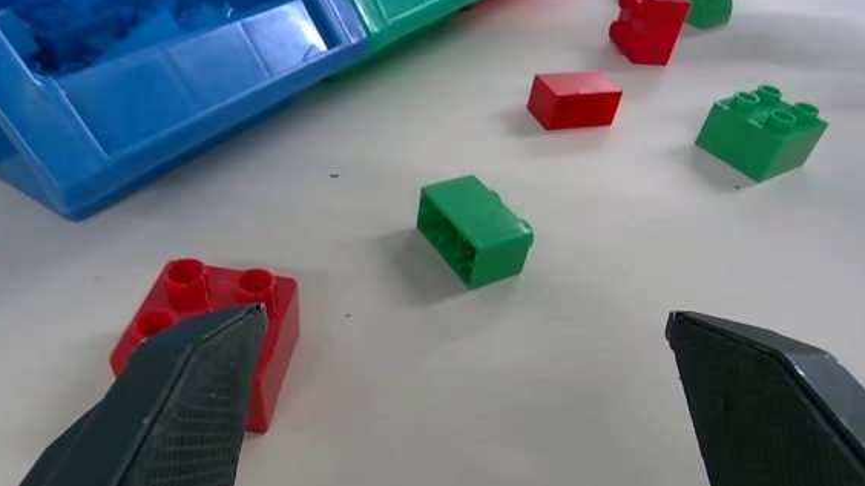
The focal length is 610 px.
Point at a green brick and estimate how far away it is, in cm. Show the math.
Pixel: (476, 233)
Edges: (437, 184), (514, 275)
Apparent span = √((514 − 437)² + (275 − 184)²) = 119 px
Actual span ≈ 3.5 cm
Depth = focal length × actual span / apparent span = 610 × 3.5 / 119 = 17.9 cm
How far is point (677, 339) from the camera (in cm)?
10.0
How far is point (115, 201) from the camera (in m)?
0.181
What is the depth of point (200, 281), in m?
0.130
